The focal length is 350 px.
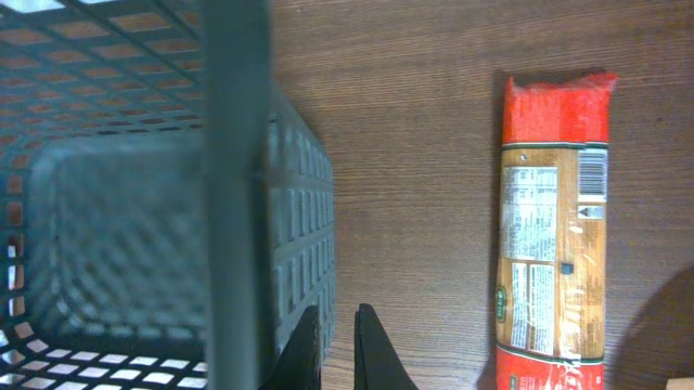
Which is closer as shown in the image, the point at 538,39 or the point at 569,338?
the point at 569,338

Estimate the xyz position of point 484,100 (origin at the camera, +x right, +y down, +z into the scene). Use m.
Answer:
(0.136, -0.091, 0.339)

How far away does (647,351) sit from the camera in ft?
1.01

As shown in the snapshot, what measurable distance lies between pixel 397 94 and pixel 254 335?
12.07 inches

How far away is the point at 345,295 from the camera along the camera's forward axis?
363mm

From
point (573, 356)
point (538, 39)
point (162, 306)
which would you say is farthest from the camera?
point (162, 306)

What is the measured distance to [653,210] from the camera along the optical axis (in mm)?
309

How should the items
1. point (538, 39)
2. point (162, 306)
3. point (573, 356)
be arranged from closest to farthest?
point (573, 356), point (538, 39), point (162, 306)

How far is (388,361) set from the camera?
0.212 ft

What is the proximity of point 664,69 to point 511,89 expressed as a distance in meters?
0.14

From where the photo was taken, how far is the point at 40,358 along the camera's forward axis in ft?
1.21

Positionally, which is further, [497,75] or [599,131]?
[497,75]

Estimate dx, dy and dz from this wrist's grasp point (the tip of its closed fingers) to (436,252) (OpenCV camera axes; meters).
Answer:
(0.091, 0.023, 0.251)

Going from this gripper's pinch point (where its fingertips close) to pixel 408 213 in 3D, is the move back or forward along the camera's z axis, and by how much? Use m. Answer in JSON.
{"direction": "forward", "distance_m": 0.257}

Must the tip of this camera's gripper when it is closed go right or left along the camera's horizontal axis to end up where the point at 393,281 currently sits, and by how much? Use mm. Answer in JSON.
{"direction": "right", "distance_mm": 50}

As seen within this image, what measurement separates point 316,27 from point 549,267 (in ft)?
1.06

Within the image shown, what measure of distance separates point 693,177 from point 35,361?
65.4cm

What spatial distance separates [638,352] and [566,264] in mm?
111

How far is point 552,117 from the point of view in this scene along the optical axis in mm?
298

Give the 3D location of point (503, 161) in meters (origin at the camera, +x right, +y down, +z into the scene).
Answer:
(0.145, -0.029, 0.319)

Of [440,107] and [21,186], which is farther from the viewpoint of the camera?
[21,186]

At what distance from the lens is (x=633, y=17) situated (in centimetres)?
31.5

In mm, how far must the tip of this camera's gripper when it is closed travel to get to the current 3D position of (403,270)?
267

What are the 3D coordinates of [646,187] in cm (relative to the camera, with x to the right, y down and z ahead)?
(26.9, -0.5, 31.0)

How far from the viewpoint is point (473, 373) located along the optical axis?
0.34 meters

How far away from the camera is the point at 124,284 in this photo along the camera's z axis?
37.6 cm

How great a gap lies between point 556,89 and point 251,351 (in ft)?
1.06
